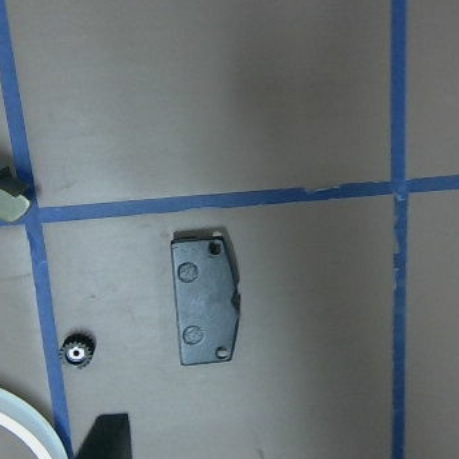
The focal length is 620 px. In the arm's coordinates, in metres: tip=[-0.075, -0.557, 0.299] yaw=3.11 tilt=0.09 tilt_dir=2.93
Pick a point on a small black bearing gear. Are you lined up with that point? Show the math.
Small black bearing gear: at (79, 346)
Where the gripper would land: (252, 234)
Offset right in the picture ~ -0.121 m
Offset up in the picture ~ -0.073 m
Picture right, in the arm's axes = (cos(yaw), sin(yaw)) = (cos(3.11), sin(3.11)) = (-1.000, 0.032)
Picture up, in the arm's axes = (-sin(yaw), cos(yaw)) = (-0.032, -1.000)
Move = offset right * picture right + offset up * picture up = -0.121 * (-1.000, 0.032) + (-0.073) * (-0.032, -1.000) = (0.123, 0.069) m
New position = tip + move = (-0.075, -0.557) + (0.123, 0.069) = (0.048, -0.488) m
Length of the move = sqrt(0.123**2 + 0.069**2) = 0.141 m
Lined up (within 0.02 m)? 0.141 >= 0.02, so no
